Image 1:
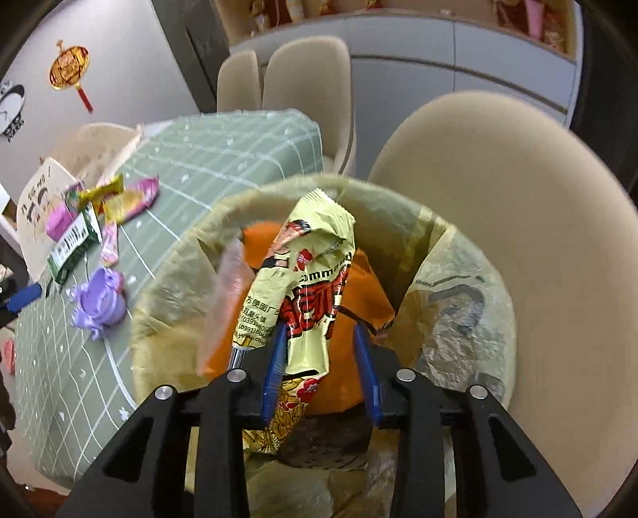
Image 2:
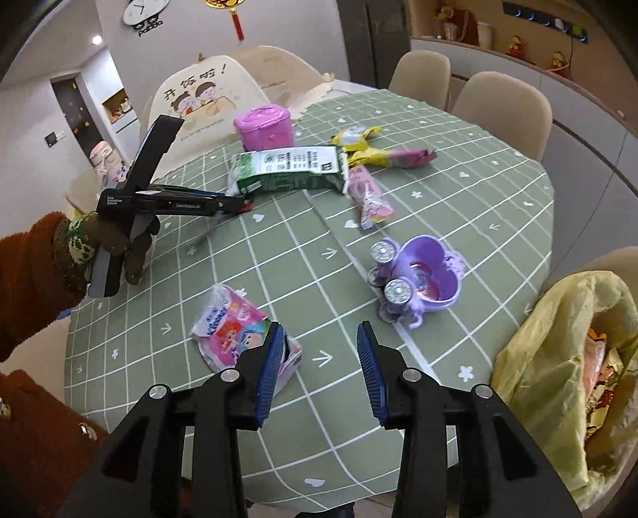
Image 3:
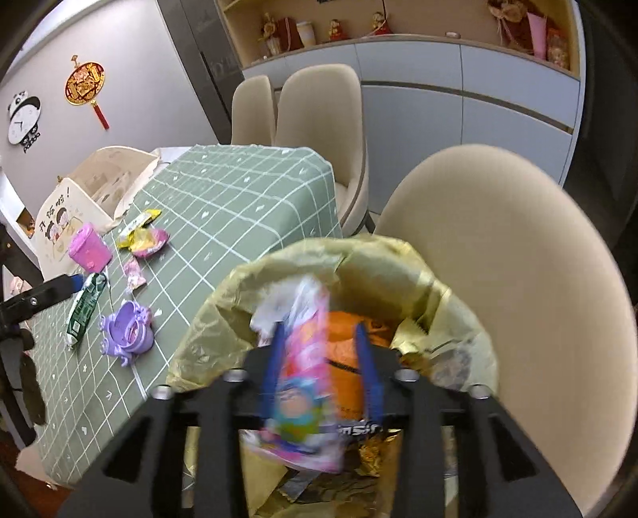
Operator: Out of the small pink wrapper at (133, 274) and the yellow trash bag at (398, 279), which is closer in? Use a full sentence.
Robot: Looking at the small pink wrapper at (133, 274) and the yellow trash bag at (398, 279), what sits nearer the lens is the yellow trash bag.
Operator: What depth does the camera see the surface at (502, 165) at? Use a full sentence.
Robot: The distance from the camera to the surface at (502, 165) is 13.3cm.
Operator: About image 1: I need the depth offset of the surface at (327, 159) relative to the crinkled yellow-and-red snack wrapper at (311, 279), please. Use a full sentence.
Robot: The distance from the camera to the surface at (327, 159) exceeds that to the crinkled yellow-and-red snack wrapper at (311, 279) by 66.3cm.
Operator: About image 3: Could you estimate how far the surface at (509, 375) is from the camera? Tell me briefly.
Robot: The surface at (509, 375) appears at a camera distance of 10.7cm.
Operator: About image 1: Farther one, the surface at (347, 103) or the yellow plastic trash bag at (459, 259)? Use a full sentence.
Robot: Depth comparison of the surface at (347, 103) and the yellow plastic trash bag at (459, 259): the farther is the surface at (347, 103).
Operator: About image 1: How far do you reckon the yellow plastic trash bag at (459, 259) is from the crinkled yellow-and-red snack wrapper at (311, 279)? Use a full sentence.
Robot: The yellow plastic trash bag at (459, 259) and the crinkled yellow-and-red snack wrapper at (311, 279) sit about 8.9cm from each other.
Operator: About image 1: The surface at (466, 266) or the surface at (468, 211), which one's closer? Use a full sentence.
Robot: Comparing how far the surface at (468, 211) and the surface at (466, 266) are from the camera, the nearer is the surface at (466, 266).
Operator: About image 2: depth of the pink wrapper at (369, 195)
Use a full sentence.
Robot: From where the picture was taken, the pink wrapper at (369, 195) is about 27.9cm away.
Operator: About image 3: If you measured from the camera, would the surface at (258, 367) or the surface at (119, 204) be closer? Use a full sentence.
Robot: Comparing the surface at (258, 367) with the surface at (119, 204), the nearer to the camera is the surface at (258, 367).
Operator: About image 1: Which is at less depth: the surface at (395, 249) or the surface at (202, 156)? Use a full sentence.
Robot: Of the surface at (395, 249) and the surface at (202, 156), the one in front from the camera's view is the surface at (395, 249).
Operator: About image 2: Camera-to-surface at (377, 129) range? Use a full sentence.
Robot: The distance from the camera to the surface at (377, 129) comes out to 39.6cm.
